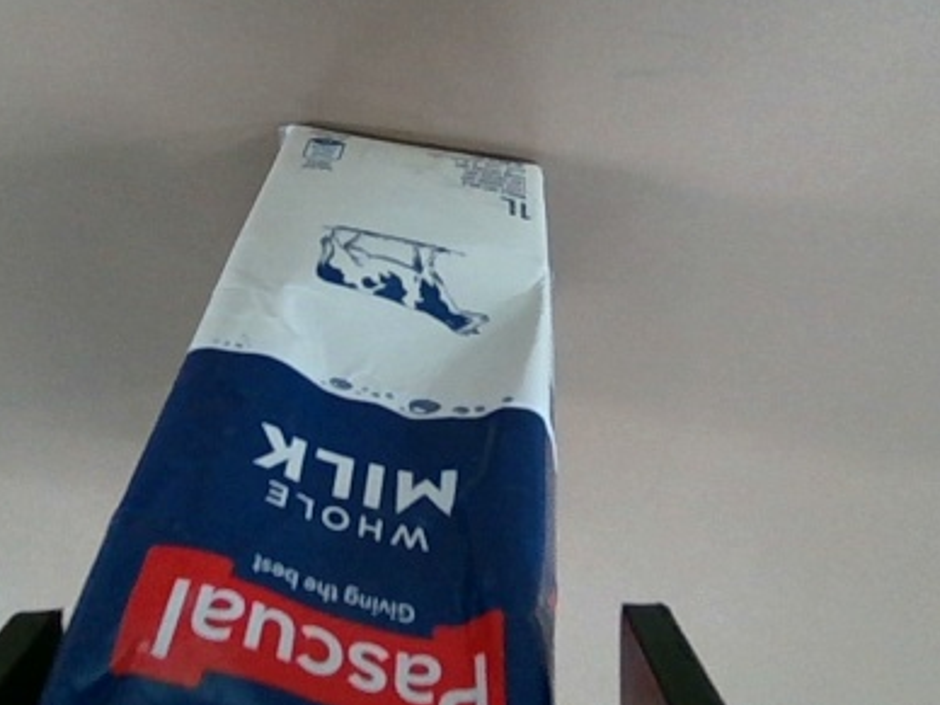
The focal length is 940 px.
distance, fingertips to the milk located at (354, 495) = 31 mm
